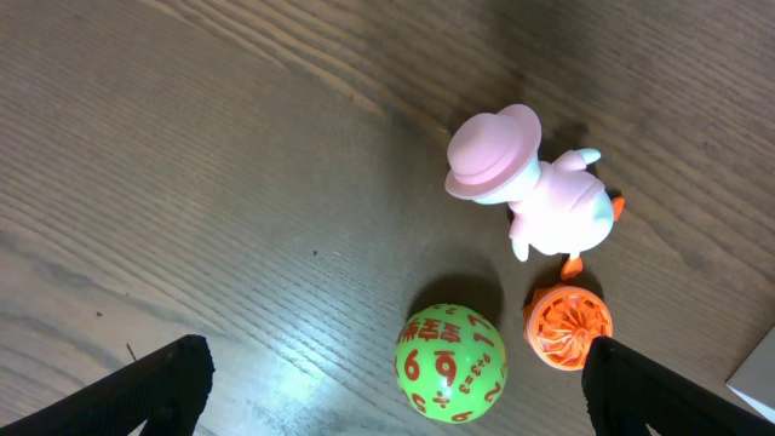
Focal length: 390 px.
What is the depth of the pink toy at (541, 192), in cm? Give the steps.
Physical size ≈ 10.2 cm
Opposite edges: (460, 129), (602, 239)
Apparent size = sqrt((602 - 460)^2 + (239 - 129)^2) = 180 px
Depth = focal length * physical size / apparent size = 390 * 10.2 / 180 = 22.1 cm
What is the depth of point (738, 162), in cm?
26.3
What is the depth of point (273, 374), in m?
0.271
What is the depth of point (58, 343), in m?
0.274
